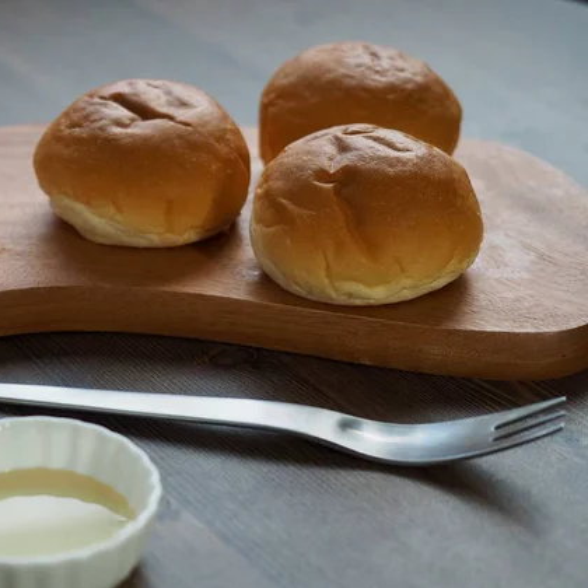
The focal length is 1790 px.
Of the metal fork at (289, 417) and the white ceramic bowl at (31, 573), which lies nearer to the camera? The white ceramic bowl
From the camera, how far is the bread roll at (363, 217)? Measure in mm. 548 millimetres
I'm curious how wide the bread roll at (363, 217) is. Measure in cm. 7.0 centimetres
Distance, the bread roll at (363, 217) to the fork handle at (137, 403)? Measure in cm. 9.0 centimetres
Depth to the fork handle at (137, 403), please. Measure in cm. 52.9 centimetres
